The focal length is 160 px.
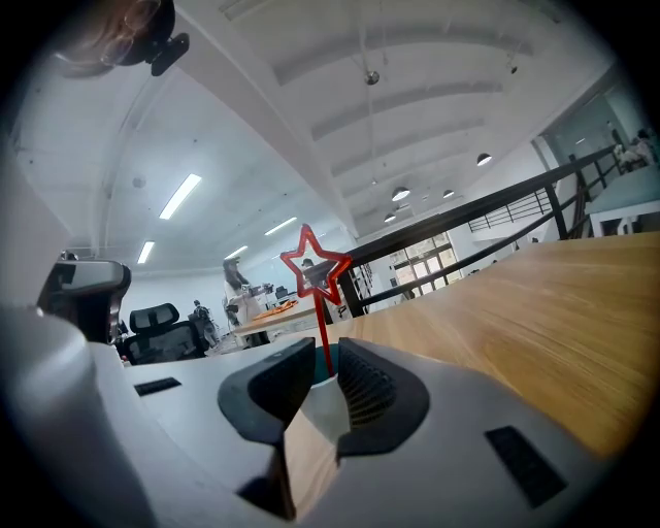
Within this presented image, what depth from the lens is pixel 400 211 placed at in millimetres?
7025

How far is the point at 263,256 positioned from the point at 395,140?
21.139 ft

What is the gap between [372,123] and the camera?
2850 millimetres

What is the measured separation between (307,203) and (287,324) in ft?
17.261

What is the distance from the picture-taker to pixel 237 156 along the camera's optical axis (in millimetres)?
2559

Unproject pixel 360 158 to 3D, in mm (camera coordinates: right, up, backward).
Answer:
(896, 3085, -4039)

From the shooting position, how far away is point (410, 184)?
19.870 feet

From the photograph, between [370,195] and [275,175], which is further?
[370,195]

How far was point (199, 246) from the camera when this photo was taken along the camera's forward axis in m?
5.181

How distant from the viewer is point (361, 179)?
510.8 centimetres

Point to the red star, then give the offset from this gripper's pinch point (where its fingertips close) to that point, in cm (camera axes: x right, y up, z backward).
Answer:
[312, 271], offset (-8.1, 0.9, -70.7)

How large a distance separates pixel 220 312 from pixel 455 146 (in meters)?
11.470

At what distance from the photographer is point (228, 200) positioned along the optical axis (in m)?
3.720

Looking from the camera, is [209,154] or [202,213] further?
[202,213]

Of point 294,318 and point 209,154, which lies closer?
point 294,318

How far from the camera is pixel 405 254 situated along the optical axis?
7.824 m

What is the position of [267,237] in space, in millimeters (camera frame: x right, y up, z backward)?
(-2659, 1099, -6374)

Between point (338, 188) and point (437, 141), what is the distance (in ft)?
12.447
